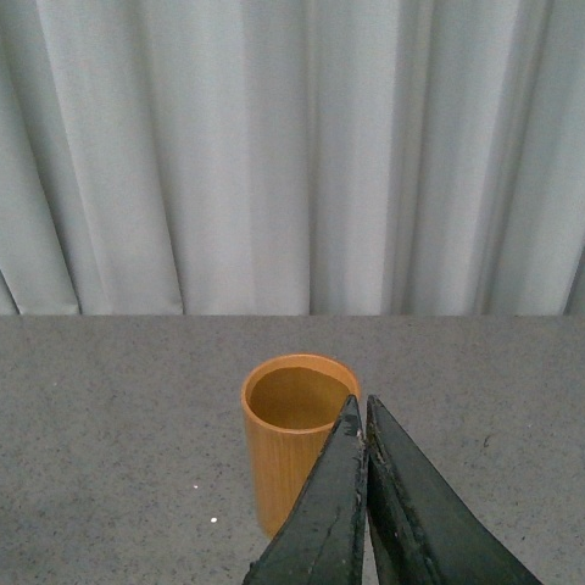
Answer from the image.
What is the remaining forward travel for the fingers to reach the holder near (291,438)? 5.8 in
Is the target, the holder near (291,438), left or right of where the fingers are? Left
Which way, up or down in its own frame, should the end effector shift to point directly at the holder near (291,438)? Down
